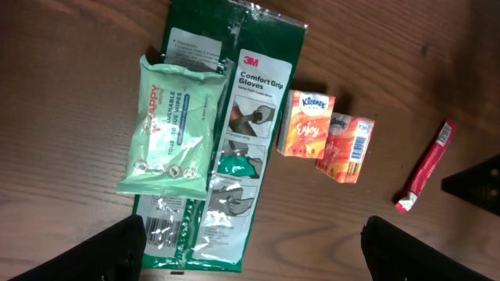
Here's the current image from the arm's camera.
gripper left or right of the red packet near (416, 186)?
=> Left
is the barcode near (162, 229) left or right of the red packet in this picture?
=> Left
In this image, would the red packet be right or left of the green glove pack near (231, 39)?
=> Right
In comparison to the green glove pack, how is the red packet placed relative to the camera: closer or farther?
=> Farther
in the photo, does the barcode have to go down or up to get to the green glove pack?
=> Up
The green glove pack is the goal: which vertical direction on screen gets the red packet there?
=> Up
